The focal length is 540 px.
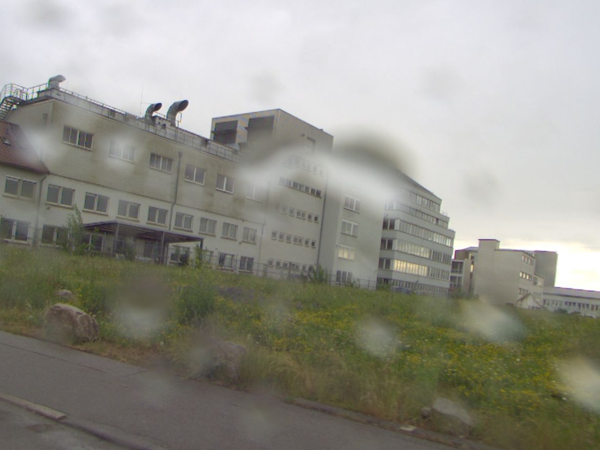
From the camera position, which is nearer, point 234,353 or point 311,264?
point 234,353

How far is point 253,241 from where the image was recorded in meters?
65.0

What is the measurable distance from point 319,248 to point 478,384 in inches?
2631

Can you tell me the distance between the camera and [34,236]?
4022 cm

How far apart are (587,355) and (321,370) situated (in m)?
9.27

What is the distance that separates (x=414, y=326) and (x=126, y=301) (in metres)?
7.53

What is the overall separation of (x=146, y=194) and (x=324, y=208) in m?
30.8

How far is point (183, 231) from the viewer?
5342cm

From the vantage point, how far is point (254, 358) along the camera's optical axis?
708 cm

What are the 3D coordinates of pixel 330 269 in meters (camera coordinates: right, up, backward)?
(3.98, -5.69, -72.86)

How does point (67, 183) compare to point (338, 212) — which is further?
point (338, 212)

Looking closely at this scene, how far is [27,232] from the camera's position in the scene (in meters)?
34.3

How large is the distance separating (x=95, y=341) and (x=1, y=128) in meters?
41.7

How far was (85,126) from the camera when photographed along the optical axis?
1724 inches

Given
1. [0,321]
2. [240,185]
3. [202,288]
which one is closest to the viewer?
[0,321]

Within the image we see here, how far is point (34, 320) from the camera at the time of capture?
29.6 feet

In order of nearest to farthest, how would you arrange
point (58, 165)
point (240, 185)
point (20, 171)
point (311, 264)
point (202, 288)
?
point (202, 288)
point (20, 171)
point (58, 165)
point (240, 185)
point (311, 264)

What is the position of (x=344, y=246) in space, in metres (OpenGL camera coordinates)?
(5.88, -2.82, -74.88)

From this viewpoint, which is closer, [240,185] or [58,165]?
[58,165]

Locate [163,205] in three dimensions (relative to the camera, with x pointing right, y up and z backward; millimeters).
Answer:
(-13194, 1864, -51108)

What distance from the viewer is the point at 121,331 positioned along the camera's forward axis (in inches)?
343

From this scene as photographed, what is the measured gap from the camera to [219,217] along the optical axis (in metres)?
57.6

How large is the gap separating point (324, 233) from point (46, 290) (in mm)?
63228
